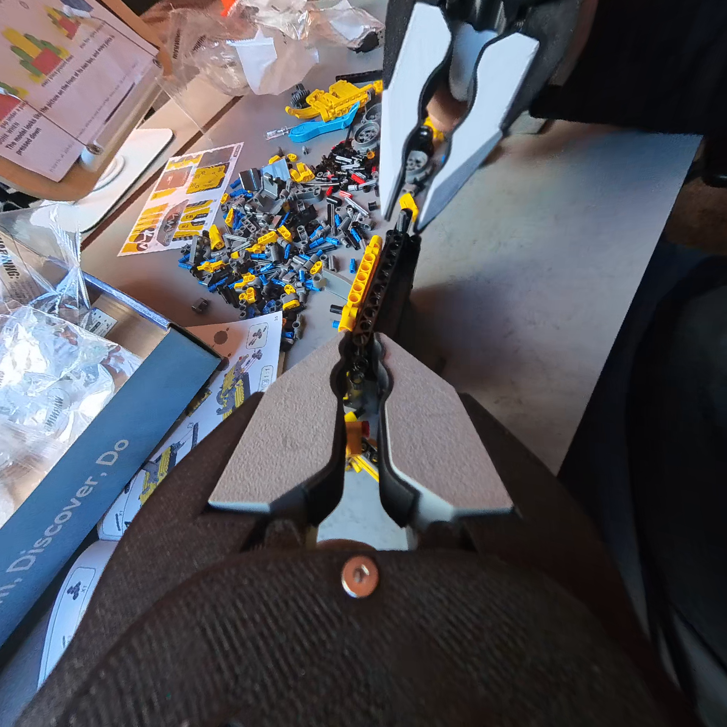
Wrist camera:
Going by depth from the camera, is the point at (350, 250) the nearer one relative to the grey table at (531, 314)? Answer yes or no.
No

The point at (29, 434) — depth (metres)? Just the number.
0.263

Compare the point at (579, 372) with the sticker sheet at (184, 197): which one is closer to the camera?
point at (579, 372)

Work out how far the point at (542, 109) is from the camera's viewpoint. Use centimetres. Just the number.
26.4

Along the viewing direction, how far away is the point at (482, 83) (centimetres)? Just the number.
15.9

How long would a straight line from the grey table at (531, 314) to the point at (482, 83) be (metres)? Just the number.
0.142

